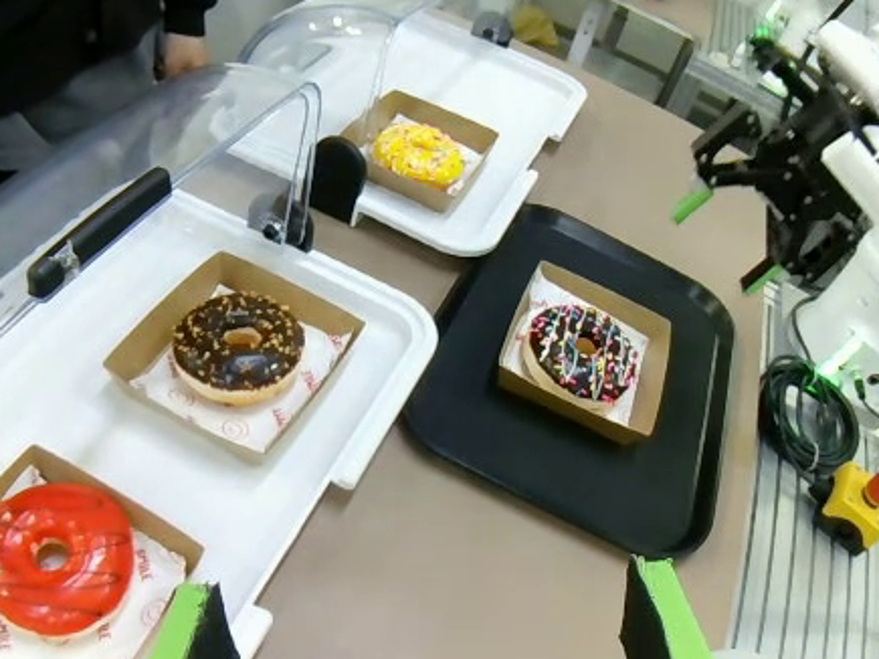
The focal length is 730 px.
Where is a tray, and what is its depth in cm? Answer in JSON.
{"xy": [643, 498], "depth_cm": 53.4}
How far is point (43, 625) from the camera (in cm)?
35.4
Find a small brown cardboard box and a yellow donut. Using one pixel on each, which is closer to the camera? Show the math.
Small brown cardboard box: at (621, 308), depth ≈ 62.9 cm
Yellow donut: at (419, 154), depth ≈ 69.4 cm
Comparison: 62.9 < 69.4
Answer: small brown cardboard box
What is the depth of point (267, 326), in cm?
51.9
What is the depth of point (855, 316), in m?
0.84
